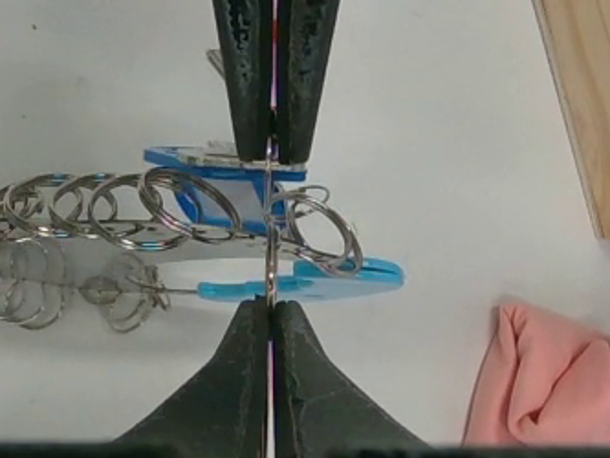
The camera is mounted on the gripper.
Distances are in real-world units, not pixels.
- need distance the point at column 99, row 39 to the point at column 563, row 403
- Around 31.7 centimeters
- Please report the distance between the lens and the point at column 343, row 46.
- Around 36.1 centimeters
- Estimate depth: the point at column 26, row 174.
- Around 27.2 centimeters
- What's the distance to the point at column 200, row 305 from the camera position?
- Around 32.2 centimeters
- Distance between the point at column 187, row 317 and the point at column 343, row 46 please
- Around 15.6 centimeters
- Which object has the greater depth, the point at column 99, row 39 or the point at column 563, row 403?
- The point at column 563, row 403
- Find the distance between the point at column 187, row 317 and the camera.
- Around 31.8 centimeters
